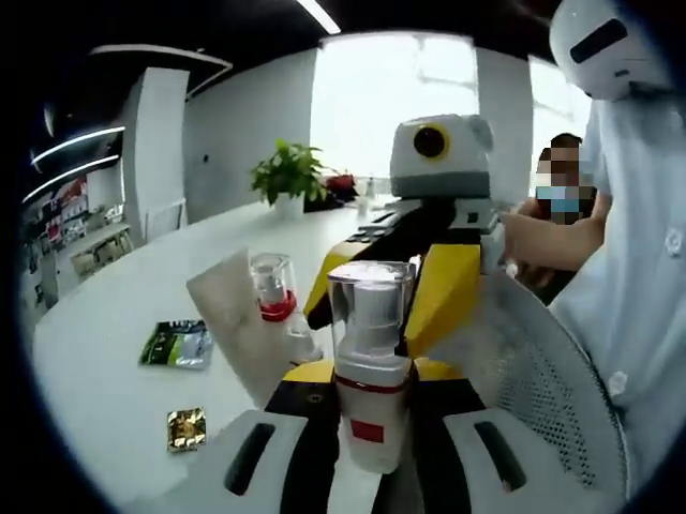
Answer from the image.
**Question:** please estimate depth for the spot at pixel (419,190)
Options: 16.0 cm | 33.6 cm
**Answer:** 16.0 cm

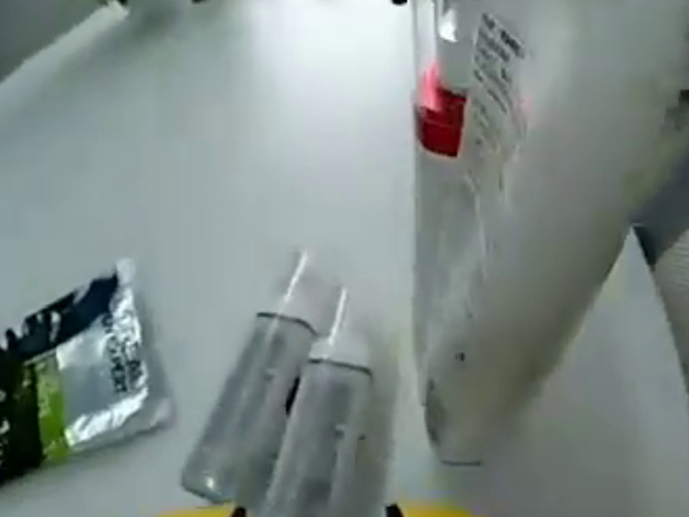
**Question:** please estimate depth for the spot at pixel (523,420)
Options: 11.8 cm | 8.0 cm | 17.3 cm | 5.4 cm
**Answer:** 17.3 cm

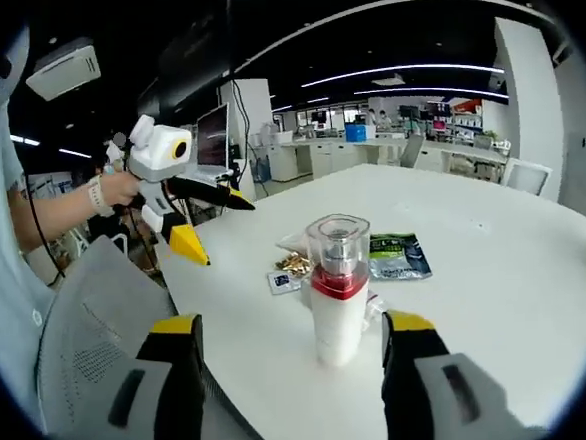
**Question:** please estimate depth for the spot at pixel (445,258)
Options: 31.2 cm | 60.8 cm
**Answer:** 31.2 cm

